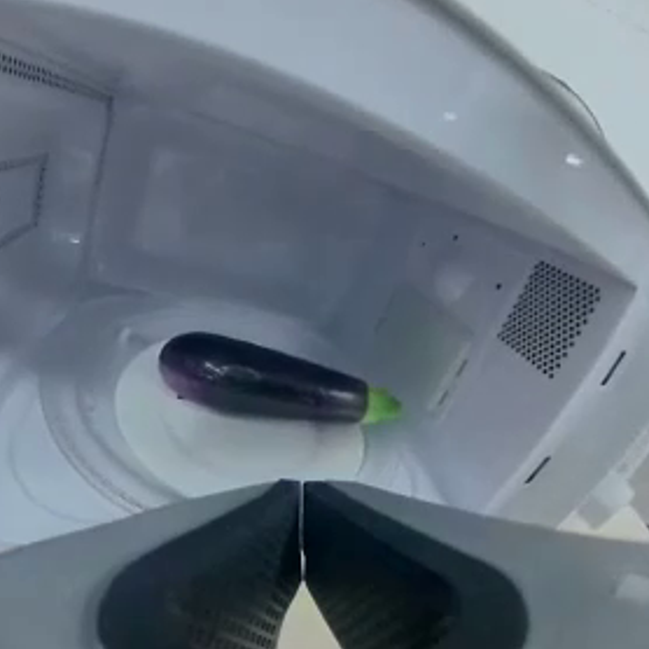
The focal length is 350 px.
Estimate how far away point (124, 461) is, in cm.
15.9
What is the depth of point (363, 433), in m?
0.23
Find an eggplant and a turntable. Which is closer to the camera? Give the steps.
Eggplant: pixel (267, 379), depth ≈ 20.0 cm
Turntable: pixel (101, 435), depth ≈ 16.8 cm
Comparison: 16.8 < 20.0
Closer to the camera: turntable
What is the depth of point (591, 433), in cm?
17.5
